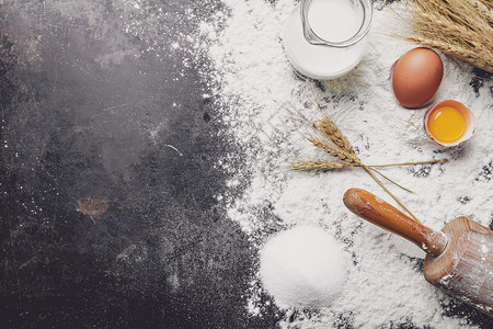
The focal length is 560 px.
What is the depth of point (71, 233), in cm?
56.7
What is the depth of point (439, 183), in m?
0.552
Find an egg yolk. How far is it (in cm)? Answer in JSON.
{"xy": [446, 124], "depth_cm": 53.8}
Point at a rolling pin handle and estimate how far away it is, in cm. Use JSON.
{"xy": [394, 220], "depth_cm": 50.2}
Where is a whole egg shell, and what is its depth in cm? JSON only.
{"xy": [416, 77], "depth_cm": 51.1}
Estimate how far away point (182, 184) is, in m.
0.563
